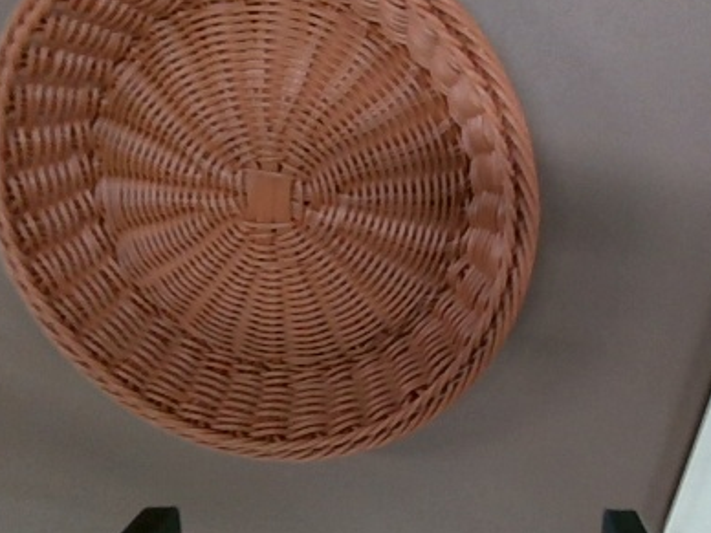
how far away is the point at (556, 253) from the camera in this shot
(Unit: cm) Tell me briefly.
From the viewpoint of this photo, the point at (556, 253) is 39.9 cm away.

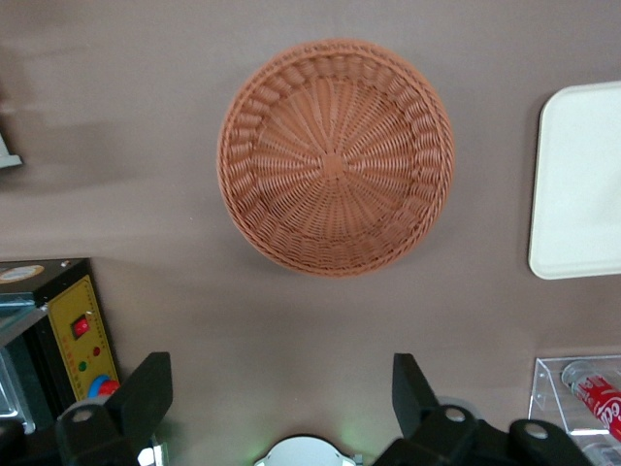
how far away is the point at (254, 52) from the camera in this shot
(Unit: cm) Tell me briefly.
From the viewpoint of this photo, the point at (254, 52) is 47.7 cm away.

